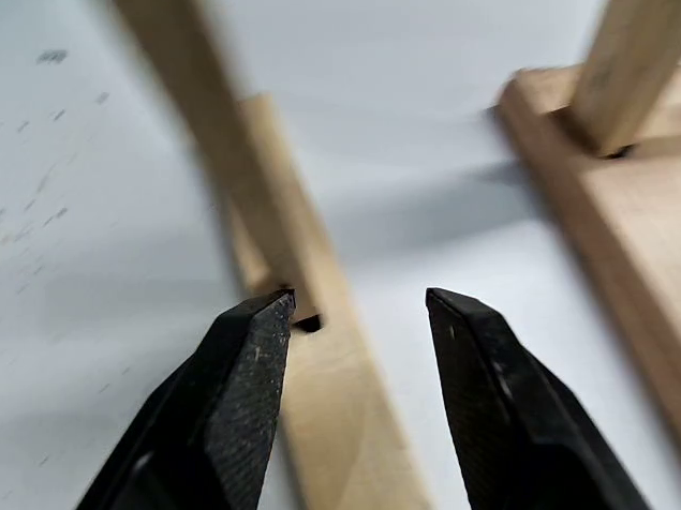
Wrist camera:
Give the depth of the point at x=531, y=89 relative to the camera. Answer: Close to 180 mm.
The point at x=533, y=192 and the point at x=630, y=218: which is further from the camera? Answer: The point at x=533, y=192 is deeper.
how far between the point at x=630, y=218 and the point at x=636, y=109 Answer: It comes to 45 mm.
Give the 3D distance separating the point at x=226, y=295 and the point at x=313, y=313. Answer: My estimate is 45 mm.
